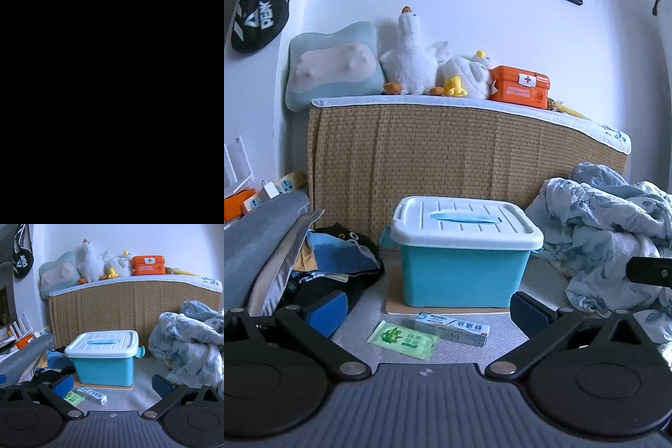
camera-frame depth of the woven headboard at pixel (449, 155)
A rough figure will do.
27 inches or so.
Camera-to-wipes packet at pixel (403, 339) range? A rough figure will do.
Its depth is about 15 inches.
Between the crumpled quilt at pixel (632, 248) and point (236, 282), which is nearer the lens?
Point (236, 282) is nearer the lens.
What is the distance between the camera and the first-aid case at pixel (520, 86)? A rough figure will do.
Estimated at 28 inches.
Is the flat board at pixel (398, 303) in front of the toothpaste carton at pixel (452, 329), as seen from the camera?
No.
